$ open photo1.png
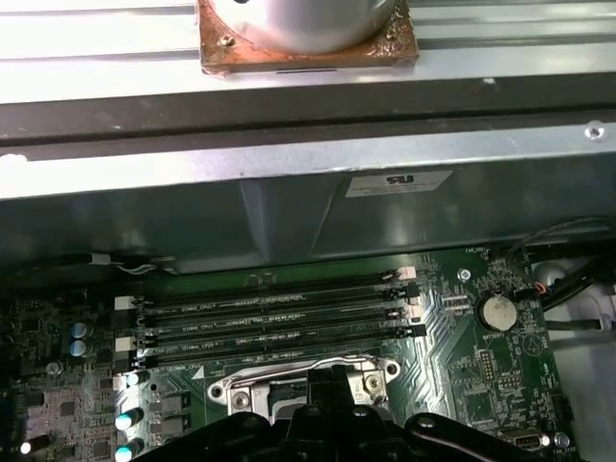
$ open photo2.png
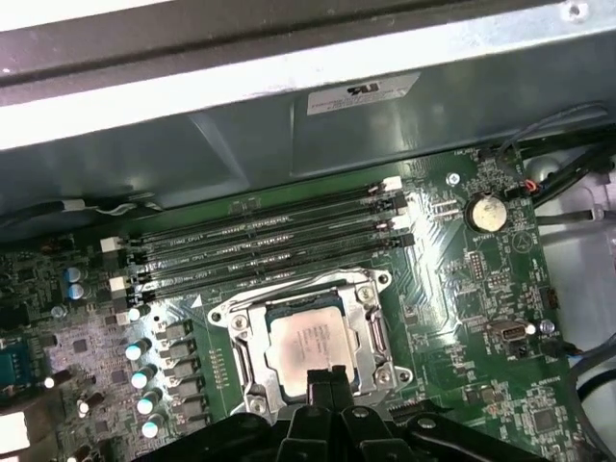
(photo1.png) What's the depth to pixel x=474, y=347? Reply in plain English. Its depth is about 0.214 m.
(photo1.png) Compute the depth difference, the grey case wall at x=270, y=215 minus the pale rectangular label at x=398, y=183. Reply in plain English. Estimated 0.020 m.
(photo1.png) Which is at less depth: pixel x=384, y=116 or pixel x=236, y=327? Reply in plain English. Pixel x=384, y=116, by the look of it.
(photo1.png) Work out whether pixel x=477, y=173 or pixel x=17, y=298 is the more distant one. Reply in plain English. I think pixel x=17, y=298.
